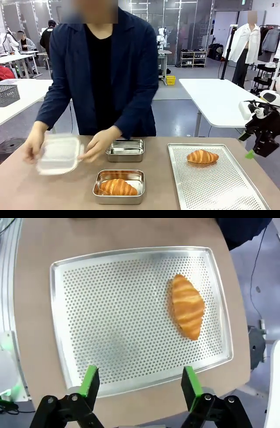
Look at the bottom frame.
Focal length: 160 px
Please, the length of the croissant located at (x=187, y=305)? It measures roughly 137 millimeters.
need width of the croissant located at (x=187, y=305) roughly 65 millimeters
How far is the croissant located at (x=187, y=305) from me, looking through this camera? About 305 millimeters.
